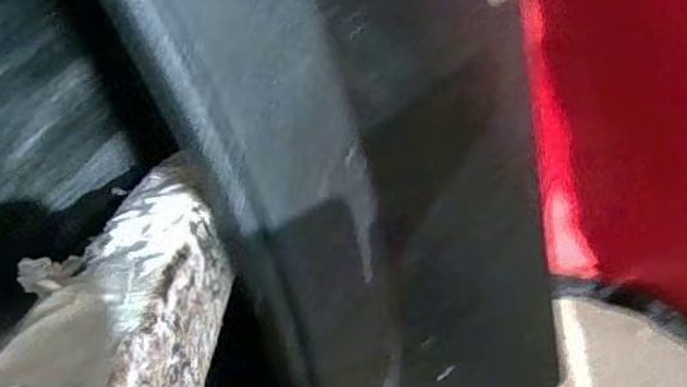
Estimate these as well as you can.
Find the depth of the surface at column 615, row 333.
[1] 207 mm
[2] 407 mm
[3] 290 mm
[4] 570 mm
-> [2]
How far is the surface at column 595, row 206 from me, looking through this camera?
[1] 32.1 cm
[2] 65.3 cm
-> [1]
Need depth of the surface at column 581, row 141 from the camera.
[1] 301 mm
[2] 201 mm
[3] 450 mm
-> [1]
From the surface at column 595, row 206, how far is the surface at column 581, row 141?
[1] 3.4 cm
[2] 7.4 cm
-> [1]
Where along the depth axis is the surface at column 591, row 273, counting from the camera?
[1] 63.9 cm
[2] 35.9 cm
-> [2]
